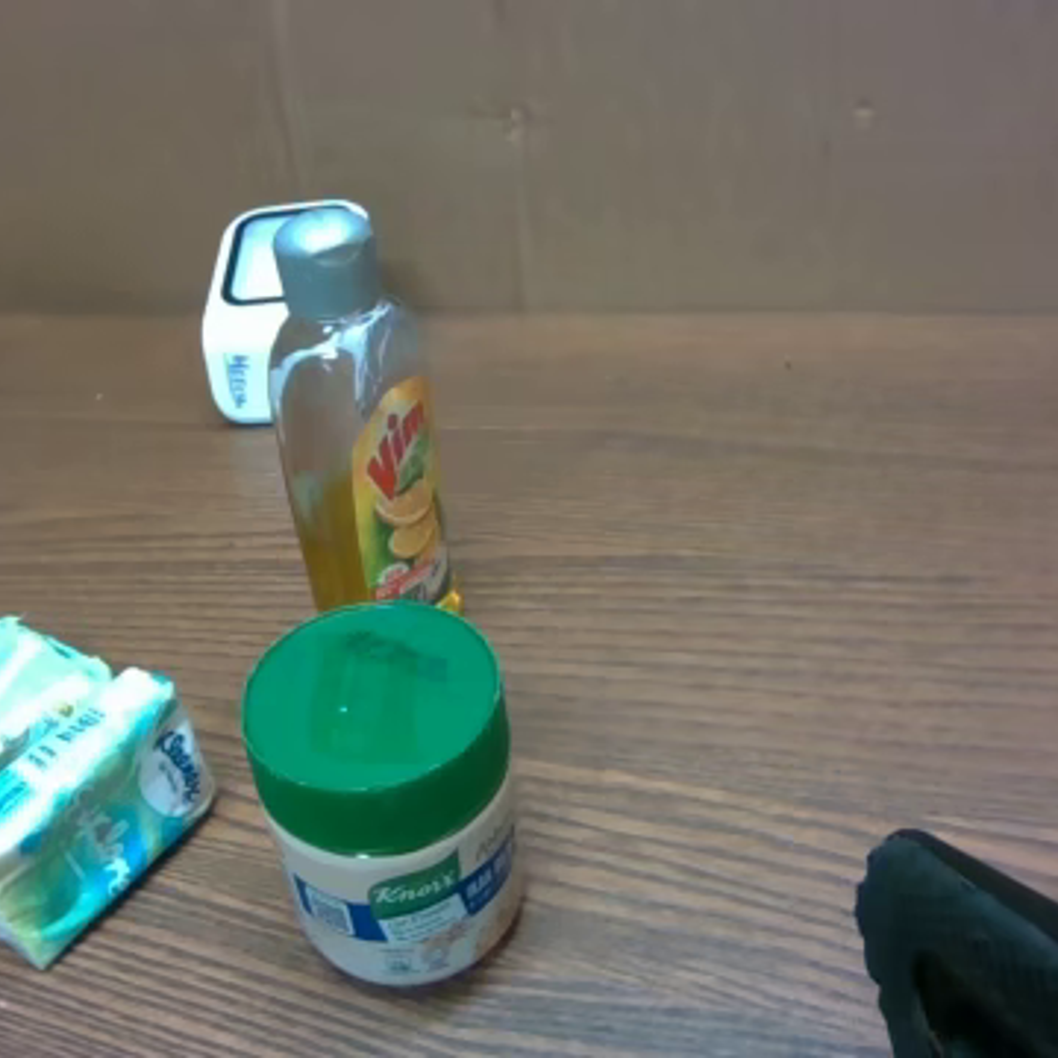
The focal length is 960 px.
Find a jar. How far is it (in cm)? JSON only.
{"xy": [374, 718], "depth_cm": 22.6}
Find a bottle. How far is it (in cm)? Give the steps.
Position in the image: (348, 380)
Edge pixels: (278, 425), (429, 403)
Apparent size = √((429 - 278)² + (425 - 403)²) = 153 px
True size ≈ 5.0 cm
Depth = focal length · true size / apparent size = 960 · 5.0 / 153 = 31.4 cm
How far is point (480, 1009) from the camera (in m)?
0.25
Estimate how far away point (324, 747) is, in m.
0.22
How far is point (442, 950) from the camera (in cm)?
24.2
